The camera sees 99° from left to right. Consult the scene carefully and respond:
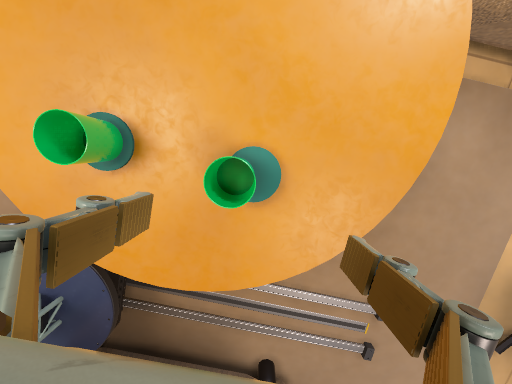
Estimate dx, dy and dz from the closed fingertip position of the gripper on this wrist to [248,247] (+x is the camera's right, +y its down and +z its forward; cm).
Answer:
(-1.4, 10.9, 37.1)

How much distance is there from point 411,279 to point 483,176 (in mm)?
1234

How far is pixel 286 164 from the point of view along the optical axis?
530 mm

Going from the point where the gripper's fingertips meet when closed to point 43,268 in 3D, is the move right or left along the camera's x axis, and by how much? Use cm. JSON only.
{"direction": "left", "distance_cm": 10.1}

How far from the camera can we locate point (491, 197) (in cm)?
97.4

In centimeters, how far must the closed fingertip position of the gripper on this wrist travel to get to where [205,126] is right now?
38.8

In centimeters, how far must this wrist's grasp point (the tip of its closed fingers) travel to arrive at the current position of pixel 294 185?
36.1

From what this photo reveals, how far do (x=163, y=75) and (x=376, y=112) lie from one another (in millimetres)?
498

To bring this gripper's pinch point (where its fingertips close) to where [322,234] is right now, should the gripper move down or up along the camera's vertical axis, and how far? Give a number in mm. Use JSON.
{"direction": "down", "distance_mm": 74}

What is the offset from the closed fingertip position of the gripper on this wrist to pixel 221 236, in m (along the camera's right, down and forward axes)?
(-0.083, 0.079, 0.366)

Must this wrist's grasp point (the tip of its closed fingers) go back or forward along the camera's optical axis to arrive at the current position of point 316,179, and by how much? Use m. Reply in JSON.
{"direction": "forward", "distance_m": 0.339}

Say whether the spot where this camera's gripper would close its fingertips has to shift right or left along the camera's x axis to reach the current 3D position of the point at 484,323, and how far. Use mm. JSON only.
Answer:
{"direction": "right", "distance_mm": 106}

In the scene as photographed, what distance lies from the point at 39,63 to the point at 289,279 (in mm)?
1111

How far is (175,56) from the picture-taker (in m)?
0.49

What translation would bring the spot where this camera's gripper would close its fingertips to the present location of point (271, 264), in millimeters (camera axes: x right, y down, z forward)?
(47, 156, 379)

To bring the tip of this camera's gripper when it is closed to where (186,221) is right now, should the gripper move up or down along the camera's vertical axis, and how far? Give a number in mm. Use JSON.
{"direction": "down", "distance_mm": 40}

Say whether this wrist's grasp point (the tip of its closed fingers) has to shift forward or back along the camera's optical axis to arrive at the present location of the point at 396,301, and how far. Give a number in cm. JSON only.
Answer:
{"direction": "back", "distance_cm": 6.9}

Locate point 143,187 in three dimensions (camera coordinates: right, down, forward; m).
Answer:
(-0.279, -0.011, 0.542)

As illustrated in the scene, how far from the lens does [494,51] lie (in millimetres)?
893

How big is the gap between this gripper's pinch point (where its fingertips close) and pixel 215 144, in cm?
37.0
